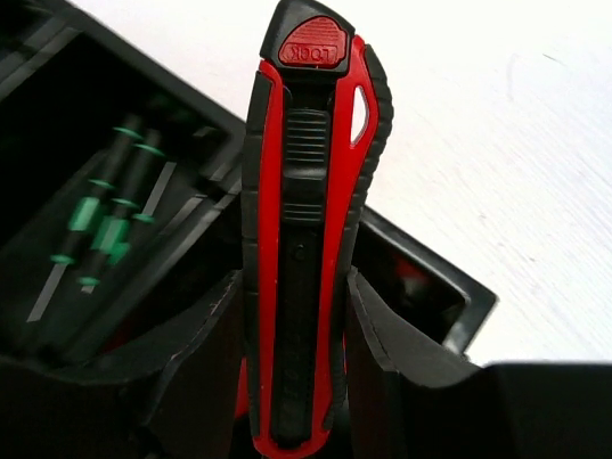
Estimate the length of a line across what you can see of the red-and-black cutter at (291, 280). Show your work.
Real size: about 13.5 cm
Endpoints: (262, 453), (337, 15)
Size in pixels = sqrt((337 - 262)^2 + (453 - 15)^2) = 444 px
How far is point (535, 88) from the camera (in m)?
0.29
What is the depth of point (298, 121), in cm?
11.6
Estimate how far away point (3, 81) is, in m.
0.19
